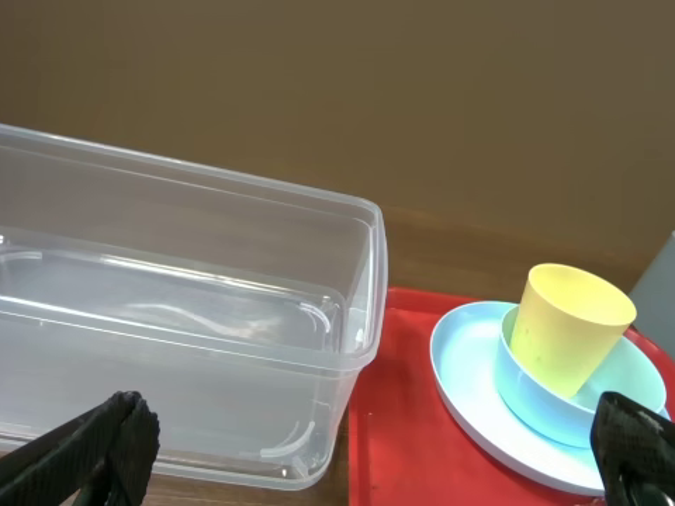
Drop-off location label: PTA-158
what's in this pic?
A clear empty plastic bin sits beside a red tray holding a pale blue plate, a light blue bowl and a yellow cup, with black gripper fingers at the bottom corners.
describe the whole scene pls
An open, empty transparent container fills the left side, resting on a brown wooden-looking surface. To its right is a red tray with a stacked plate, bowl and leaning yellow cup. Dark gripper fingers poke in at both lower corners, and the background is plain brown.
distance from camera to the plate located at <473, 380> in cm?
The depth is 34.5 centimeters.
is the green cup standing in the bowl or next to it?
The cup is yellow, not green, and it's sitting tilted in the bowl.
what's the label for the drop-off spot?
PTA-158
